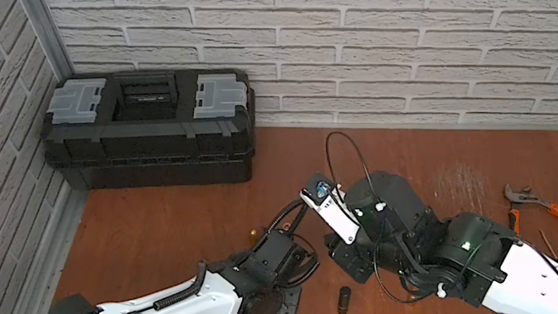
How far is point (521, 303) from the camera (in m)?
0.468
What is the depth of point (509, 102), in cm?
122.0
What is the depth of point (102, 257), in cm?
100.4
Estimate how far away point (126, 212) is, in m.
1.081
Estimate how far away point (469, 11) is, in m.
1.036
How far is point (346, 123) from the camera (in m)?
1.262
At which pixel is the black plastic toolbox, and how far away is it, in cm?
(93, 128), 97.9 cm
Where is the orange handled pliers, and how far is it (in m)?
(514, 199), 1.089 m
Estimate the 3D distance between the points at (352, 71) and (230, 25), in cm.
29.0
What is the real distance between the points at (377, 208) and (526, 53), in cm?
78.4
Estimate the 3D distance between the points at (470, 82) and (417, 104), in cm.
13.0
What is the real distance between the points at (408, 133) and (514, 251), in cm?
75.9
